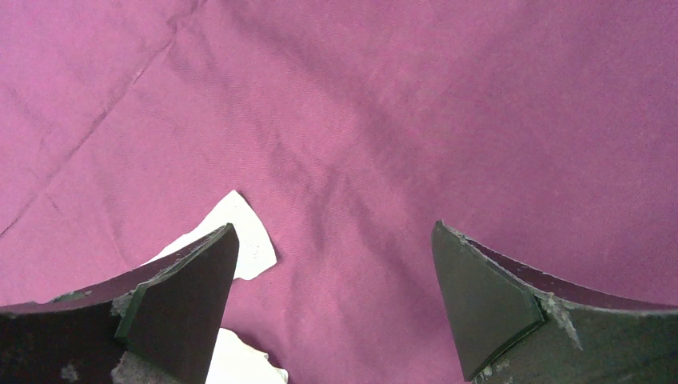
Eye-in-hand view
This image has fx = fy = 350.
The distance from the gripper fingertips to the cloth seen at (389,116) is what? 10.0 cm.
